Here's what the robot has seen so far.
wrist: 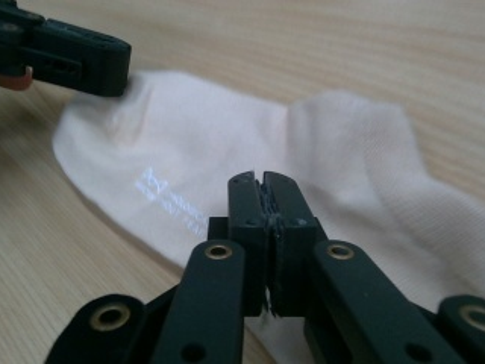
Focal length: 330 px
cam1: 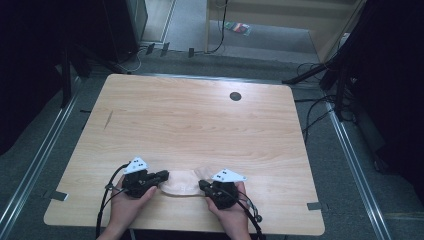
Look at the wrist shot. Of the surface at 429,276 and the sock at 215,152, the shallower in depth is the surface at 429,276.
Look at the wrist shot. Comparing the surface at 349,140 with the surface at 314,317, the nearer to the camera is the surface at 314,317.
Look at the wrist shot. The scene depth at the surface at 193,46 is twenty centimetres.
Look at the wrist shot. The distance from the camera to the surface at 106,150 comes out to sixteen centimetres.
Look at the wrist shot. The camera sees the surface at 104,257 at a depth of thirteen centimetres.
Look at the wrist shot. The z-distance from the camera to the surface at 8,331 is thirteen centimetres.
